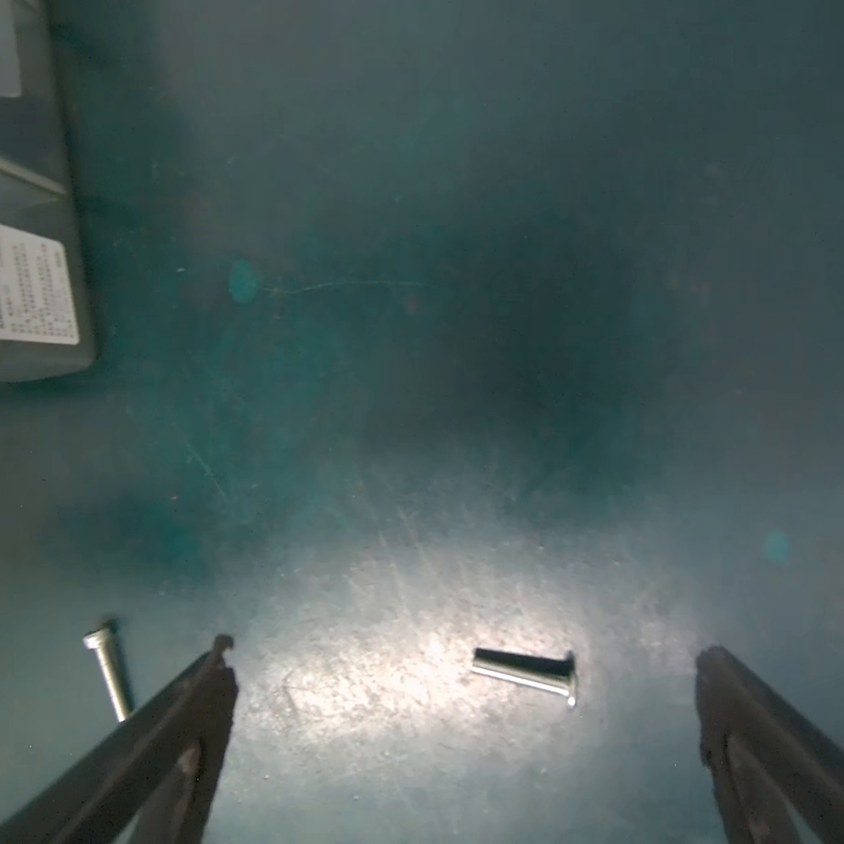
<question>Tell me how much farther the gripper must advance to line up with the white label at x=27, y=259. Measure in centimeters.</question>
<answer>10.3 centimeters.</answer>
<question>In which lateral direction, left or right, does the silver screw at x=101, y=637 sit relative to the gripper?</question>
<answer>Left.</answer>
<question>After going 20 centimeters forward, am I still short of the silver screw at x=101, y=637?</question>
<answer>No.</answer>
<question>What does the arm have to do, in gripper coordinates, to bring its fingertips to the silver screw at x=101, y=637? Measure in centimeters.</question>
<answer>Left 14.4 centimeters, down 7.6 centimeters, forward 7.2 centimeters.</answer>
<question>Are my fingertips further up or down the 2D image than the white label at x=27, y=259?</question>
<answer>Down.</answer>
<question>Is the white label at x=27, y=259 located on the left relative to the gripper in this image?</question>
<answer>Yes.</answer>
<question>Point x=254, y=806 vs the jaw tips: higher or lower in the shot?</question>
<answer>Lower.</answer>
